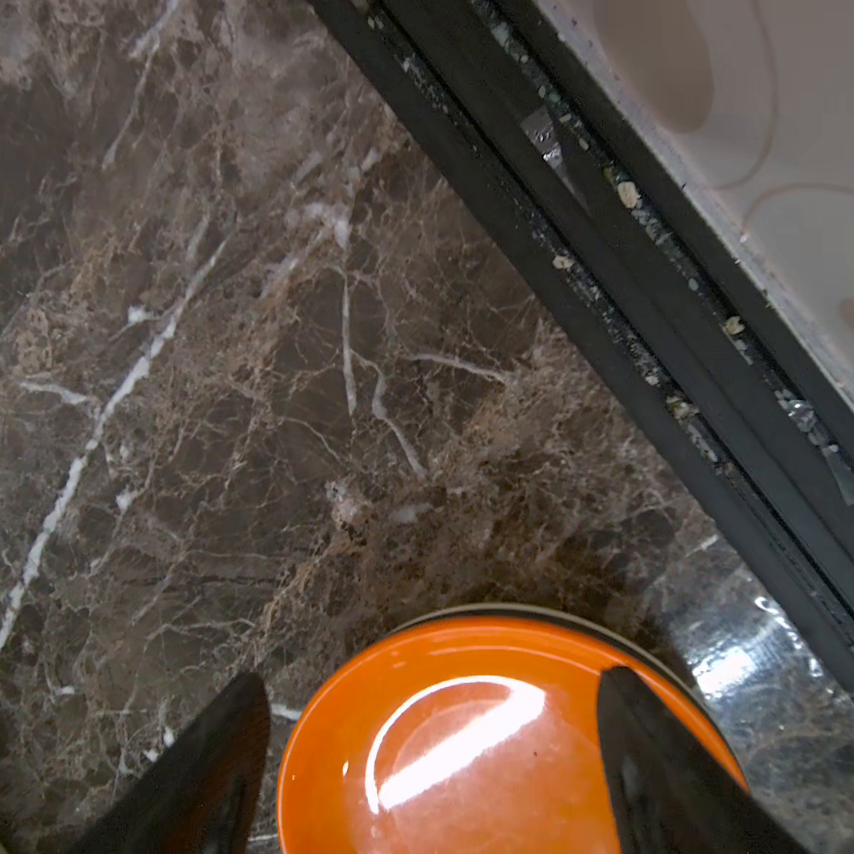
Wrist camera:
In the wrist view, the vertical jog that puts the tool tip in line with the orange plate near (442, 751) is 90 millimetres down.
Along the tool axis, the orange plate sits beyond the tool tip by 43 millimetres.
